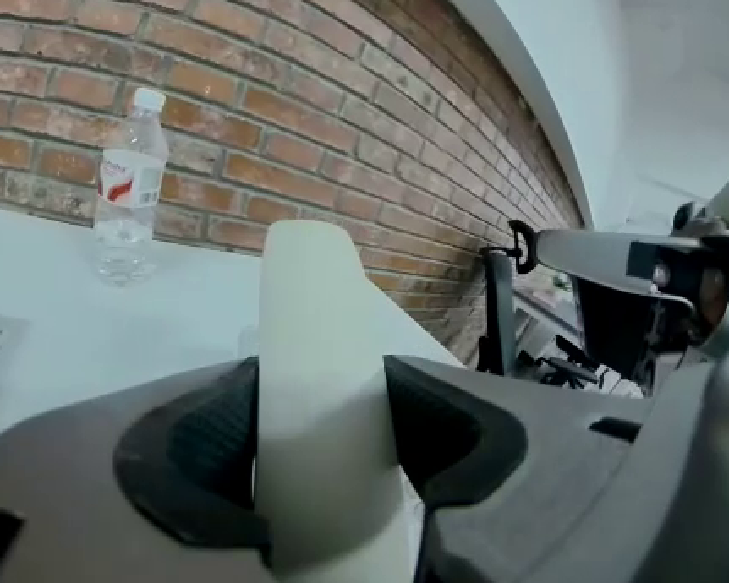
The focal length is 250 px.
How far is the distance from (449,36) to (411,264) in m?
0.619

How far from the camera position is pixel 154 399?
0.166ft

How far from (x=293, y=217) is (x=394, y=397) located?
44.2cm

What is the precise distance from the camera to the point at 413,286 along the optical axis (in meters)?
0.830

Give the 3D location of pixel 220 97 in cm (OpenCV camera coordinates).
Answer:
(-21.5, -29.5, 27.7)

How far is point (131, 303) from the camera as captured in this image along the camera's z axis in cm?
21.8

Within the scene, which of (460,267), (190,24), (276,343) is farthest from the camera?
(460,267)

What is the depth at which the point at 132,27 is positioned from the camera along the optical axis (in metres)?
0.141

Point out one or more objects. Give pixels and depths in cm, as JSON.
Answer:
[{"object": "handset", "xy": [310, 296], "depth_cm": 9.5}]

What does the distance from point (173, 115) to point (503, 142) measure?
0.932 meters

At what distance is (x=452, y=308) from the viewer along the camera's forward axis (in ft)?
3.547

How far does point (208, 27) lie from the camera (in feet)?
0.667

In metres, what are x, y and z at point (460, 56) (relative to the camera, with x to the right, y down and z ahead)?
(0.275, -0.568, 0.471)

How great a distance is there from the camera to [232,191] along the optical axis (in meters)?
0.375

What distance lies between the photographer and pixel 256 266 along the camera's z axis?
1.445 ft

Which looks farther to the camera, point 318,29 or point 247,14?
point 318,29

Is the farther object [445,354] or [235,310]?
[445,354]

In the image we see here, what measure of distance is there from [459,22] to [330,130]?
0.473 meters
